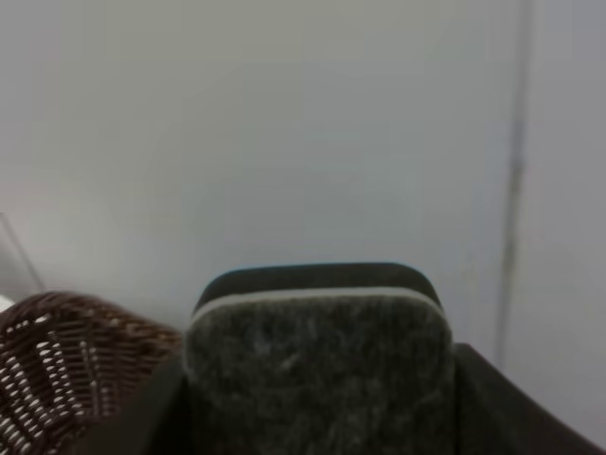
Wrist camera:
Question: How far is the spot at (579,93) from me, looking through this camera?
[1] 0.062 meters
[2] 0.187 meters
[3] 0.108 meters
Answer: [2]

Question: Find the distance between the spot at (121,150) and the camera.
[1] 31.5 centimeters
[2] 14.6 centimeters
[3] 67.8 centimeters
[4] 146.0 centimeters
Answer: [1]

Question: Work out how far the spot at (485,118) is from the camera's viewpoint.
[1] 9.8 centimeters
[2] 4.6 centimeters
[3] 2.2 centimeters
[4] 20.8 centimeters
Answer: [4]

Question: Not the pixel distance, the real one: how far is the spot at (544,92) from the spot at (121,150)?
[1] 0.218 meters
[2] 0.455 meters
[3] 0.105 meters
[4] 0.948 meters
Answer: [1]

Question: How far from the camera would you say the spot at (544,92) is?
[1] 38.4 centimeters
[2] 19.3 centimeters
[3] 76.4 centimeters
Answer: [2]

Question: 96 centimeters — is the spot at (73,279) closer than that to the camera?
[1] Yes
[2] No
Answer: [1]

